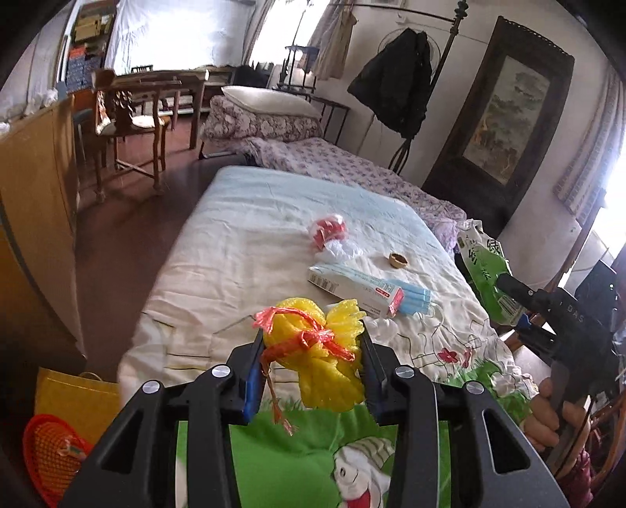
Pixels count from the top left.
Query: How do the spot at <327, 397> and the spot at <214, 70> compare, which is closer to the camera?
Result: the spot at <327, 397>
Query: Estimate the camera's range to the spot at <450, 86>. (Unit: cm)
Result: about 103.3 cm
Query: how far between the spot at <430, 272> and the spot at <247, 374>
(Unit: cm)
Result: about 37.7 cm
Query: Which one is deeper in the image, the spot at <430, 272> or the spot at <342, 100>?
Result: the spot at <342, 100>
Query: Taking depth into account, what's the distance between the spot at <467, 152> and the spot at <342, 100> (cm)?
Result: about 116.9 cm
